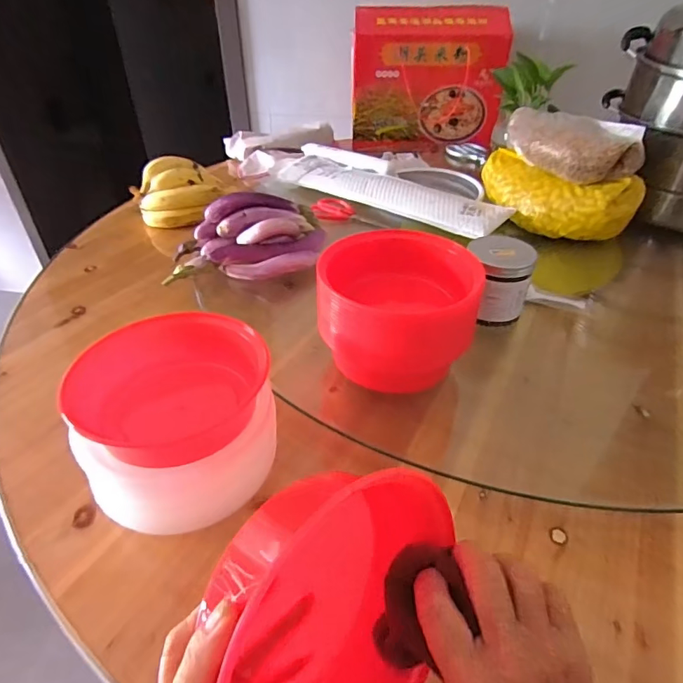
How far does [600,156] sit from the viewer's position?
27.22 inches

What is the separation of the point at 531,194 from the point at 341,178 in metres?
0.361

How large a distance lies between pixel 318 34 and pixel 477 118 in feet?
2.226

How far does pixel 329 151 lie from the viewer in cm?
105.3

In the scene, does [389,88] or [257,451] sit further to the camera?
[389,88]

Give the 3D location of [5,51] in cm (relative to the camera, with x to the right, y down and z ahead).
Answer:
(-127.4, -109.9, 178.3)

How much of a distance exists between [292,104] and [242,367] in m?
1.447

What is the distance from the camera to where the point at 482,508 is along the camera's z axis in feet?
1.439

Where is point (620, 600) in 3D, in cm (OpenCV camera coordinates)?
(22.2, 20.6, 37.3)

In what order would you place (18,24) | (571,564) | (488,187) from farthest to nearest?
(18,24), (488,187), (571,564)

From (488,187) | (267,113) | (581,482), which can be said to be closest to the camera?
(581,482)

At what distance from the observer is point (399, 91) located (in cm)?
118.9

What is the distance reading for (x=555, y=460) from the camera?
18.97 inches

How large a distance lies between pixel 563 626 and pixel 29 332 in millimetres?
701

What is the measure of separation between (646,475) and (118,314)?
0.691m

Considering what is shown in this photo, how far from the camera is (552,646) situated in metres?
0.243

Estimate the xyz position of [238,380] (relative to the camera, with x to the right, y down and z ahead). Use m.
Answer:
(-0.101, 0.038, 0.461)

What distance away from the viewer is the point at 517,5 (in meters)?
1.589

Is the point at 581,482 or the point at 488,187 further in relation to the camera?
the point at 488,187

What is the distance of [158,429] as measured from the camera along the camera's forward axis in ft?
1.399

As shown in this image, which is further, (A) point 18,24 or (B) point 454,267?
(A) point 18,24

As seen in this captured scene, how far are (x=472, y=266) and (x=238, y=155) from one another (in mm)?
932

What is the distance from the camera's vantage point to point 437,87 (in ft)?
3.873
